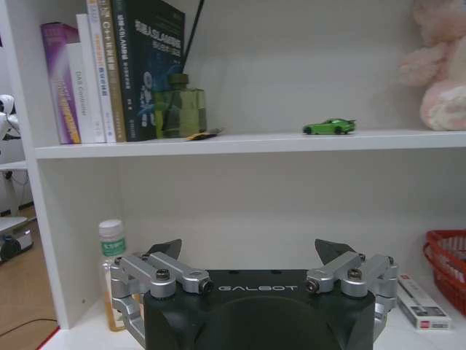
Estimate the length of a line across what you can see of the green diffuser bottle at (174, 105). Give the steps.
Physical size ~ 9.4 cm
Edges: (155, 107), (204, 104)
Apparent size = sqrt((204 - 155)**2 + (107 - 104)**2) = 49 px
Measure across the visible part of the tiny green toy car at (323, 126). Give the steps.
Physical size ~ 7.7 cm
Edges: (304, 126), (354, 126)
Apparent size = 354 - 304 = 50 px
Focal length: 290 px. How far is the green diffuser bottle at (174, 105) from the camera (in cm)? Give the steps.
Depth = focal length * physical size / apparent size = 290 * 9.4 / 49 = 55.6 cm
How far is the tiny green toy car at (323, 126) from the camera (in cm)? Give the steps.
Depth = focal length * physical size / apparent size = 290 * 7.7 / 50 = 44.7 cm
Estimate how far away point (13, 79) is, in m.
0.447
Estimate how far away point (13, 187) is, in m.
3.246
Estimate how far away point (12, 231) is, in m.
2.484
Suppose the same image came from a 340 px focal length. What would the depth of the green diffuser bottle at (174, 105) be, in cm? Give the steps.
Depth = focal length * physical size / apparent size = 340 * 9.4 / 49 = 65.2 cm
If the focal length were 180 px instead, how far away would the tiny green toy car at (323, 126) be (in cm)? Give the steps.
Depth = focal length * physical size / apparent size = 180 * 7.7 / 50 = 27.7 cm
